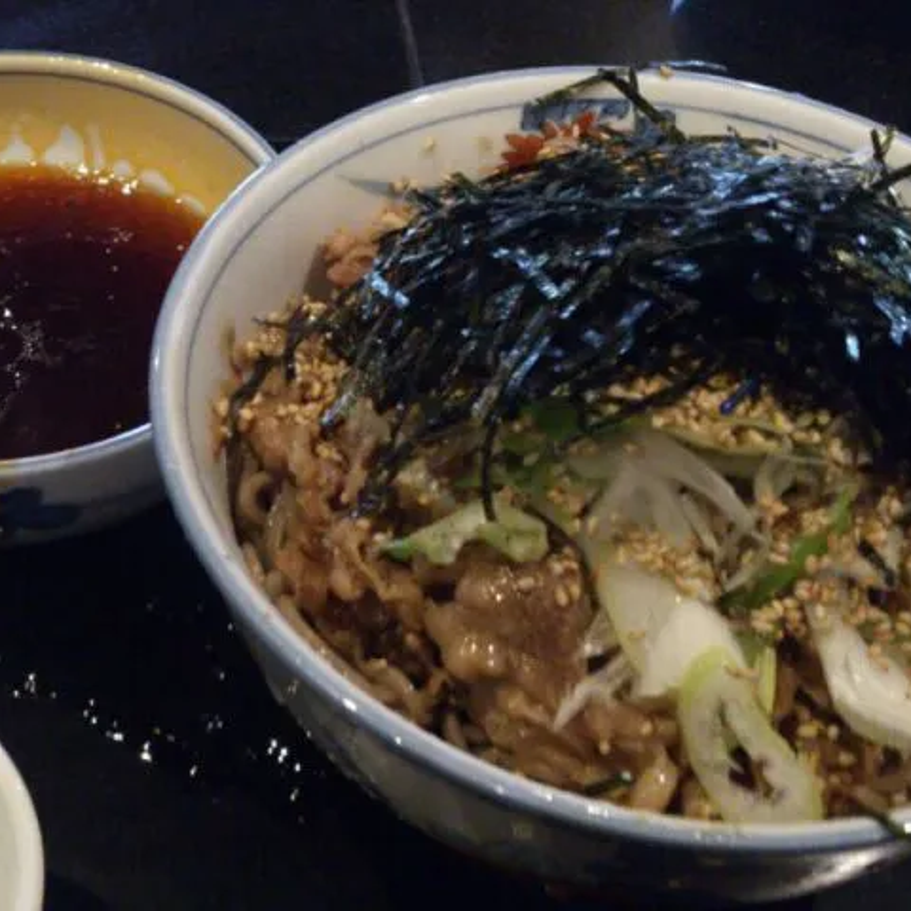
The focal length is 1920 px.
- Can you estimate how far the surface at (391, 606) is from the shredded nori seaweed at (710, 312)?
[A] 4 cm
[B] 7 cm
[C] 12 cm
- [B]
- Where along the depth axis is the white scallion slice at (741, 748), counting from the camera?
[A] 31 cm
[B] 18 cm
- [A]
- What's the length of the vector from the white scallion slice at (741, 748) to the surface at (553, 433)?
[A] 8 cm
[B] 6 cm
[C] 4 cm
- [B]
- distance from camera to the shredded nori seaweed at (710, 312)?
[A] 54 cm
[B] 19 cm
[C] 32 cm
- [C]
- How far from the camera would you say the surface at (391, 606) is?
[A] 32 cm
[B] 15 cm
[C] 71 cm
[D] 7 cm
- [A]
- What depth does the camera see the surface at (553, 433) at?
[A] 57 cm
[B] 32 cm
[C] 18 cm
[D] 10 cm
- [B]
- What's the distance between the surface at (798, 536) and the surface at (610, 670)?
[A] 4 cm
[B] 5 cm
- [A]
